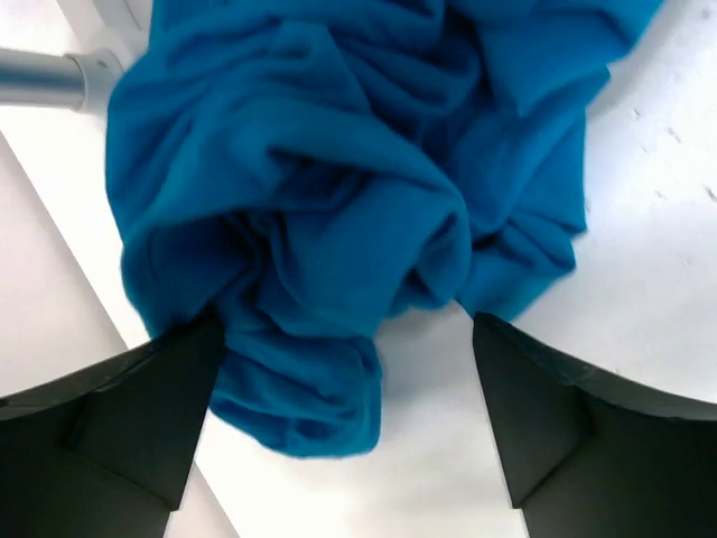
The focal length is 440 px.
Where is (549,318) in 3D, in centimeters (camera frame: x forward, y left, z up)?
(15.9, -6.8, -1.6)

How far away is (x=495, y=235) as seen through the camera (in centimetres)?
14.0

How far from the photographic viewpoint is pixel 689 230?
0.420 feet

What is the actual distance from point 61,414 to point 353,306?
0.230 feet

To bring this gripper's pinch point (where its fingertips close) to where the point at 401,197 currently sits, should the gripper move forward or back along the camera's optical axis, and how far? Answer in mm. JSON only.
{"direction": "back", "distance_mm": 35}

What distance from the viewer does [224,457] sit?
33.0 cm

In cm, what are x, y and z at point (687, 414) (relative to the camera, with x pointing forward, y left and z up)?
(6.1, -4.6, -2.0)

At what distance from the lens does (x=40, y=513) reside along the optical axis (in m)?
0.07

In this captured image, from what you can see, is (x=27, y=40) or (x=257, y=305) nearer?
(x=257, y=305)

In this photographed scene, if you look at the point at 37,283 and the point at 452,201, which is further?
the point at 37,283

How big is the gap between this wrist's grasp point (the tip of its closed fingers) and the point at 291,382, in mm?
29

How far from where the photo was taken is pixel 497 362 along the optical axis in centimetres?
12.4

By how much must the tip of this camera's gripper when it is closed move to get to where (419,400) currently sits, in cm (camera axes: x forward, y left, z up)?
(5.6, -3.3, -4.2)

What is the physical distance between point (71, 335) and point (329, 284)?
33.4 cm

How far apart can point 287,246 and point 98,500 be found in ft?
0.24

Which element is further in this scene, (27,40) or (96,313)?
(96,313)

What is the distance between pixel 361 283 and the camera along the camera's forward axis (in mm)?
120

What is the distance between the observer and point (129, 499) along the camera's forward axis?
9.3 centimetres

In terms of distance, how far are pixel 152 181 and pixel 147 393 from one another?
61mm

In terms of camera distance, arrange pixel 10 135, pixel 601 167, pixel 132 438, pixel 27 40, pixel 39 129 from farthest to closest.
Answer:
1. pixel 10 135
2. pixel 39 129
3. pixel 27 40
4. pixel 601 167
5. pixel 132 438

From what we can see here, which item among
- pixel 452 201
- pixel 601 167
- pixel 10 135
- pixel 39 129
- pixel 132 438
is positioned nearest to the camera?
pixel 132 438

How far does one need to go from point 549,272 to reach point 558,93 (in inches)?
2.10

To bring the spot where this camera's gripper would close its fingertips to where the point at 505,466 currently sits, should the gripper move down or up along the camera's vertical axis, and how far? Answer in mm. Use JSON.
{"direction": "down", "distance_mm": 36}

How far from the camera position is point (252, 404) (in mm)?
154

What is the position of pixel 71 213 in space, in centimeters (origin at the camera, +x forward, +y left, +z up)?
(36.2, 24.3, 5.2)

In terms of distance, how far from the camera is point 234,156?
0.361ft

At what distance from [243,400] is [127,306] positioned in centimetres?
24.7
